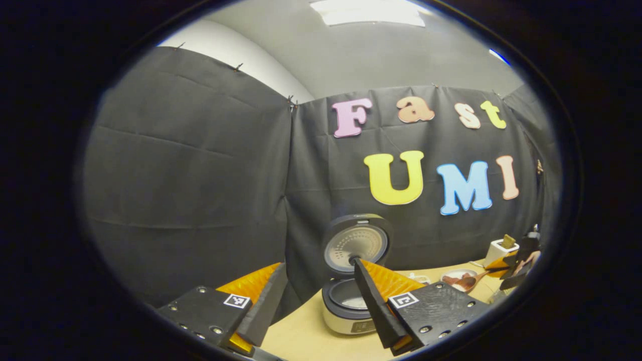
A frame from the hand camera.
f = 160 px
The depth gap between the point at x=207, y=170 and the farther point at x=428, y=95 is 20.4 centimeters.
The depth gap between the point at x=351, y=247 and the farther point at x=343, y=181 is 49.0 centimeters.
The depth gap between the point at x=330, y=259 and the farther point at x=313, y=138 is 66.7 centimeters.
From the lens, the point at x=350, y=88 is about 251.2 centimeters away.
